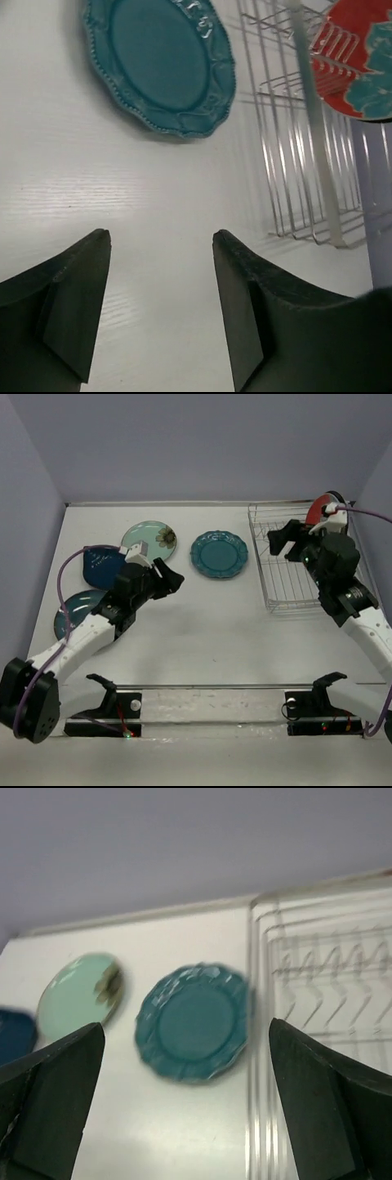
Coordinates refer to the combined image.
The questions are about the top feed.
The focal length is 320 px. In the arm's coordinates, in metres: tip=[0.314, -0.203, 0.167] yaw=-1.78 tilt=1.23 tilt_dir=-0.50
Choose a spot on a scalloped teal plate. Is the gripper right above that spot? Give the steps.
Scalloped teal plate: at (160, 66)
Spot straight below the gripper: (56, 255)
Gap right in the image ~ 0.087 m
Gap up in the image ~ 0.201 m
Image right, in the arm's axes = (cos(yaw), sin(yaw)) = (cos(-1.78), sin(-1.78)) = (-0.208, -0.978)
Image up, in the arm's axes = (-sin(yaw), cos(yaw)) = (0.978, -0.208)
Move = gap right * image right + gap up * image up = 0.087 * (-0.208, -0.978) + 0.201 * (0.978, -0.208) = (0.178, -0.127) m
New position = tip + move = (0.314, -0.203) + (0.178, -0.127) = (0.492, -0.330) m
Length of the move = sqrt(0.178**2 + (-0.127)**2) = 0.219 m
Lined up (within 0.02 m)? 0.219 >= 0.02, so no
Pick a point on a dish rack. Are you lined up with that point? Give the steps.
Dish rack: at (295, 148)
Spot straight below the gripper: (56, 255)
Gap right in the image ~ 0.361 m
Gap up in the image ~ 0.182 m
Image right, in the arm's axes = (cos(yaw), sin(yaw)) = (cos(-1.78), sin(-1.78)) = (-0.208, -0.978)
Image up, in the arm's axes = (-sin(yaw), cos(yaw)) = (0.978, -0.208)
Move = gap right * image right + gap up * image up = 0.361 * (-0.208, -0.978) + 0.182 * (0.978, -0.208) = (0.103, -0.391) m
New position = tip + move = (0.314, -0.203) + (0.103, -0.391) = (0.417, -0.594) m
Length of the move = sqrt(0.103**2 + (-0.391)**2) = 0.404 m
Lined up (within 0.02 m)? 0.404 >= 0.02, so no
